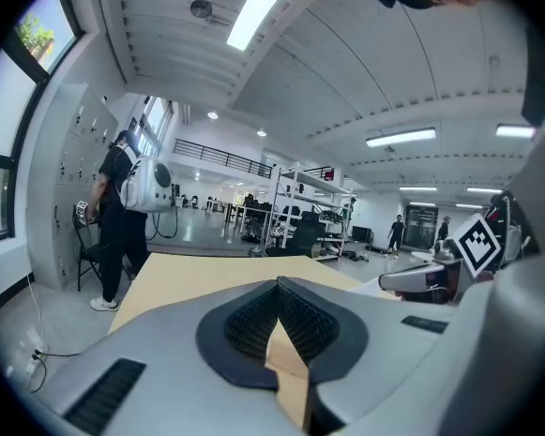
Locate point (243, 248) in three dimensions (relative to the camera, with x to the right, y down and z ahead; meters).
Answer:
(-0.527, 0.548, 2.526)

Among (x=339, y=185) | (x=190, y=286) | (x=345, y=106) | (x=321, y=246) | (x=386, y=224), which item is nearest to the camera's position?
(x=190, y=286)

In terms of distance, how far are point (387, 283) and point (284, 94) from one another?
2513 mm

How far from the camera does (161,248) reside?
1.881 meters

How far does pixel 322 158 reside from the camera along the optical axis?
3.362 meters

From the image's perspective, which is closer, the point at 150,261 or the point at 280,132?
the point at 150,261

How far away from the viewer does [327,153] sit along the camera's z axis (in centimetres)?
334.8

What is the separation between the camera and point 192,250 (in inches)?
82.34

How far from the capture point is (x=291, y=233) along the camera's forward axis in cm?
256.3

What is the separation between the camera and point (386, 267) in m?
3.161

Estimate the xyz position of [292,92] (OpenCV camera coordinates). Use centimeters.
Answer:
(28.8, -185.7, 165.1)

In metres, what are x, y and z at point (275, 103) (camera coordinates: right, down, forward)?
(0.043, -1.916, 1.967)

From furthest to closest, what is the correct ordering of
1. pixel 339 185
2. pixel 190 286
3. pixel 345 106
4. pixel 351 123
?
pixel 339 185
pixel 351 123
pixel 345 106
pixel 190 286

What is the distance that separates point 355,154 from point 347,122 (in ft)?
4.227

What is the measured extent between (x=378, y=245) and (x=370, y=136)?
438.6 cm

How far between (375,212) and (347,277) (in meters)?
5.370

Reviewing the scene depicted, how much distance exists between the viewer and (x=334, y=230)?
3.629 m

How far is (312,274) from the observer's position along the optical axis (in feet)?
2.458

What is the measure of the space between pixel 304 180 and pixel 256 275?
260.2 cm

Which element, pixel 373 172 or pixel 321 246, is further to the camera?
pixel 373 172

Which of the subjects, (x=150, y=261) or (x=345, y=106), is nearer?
(x=150, y=261)

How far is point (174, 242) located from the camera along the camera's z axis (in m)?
2.118

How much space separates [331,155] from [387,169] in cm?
164.9
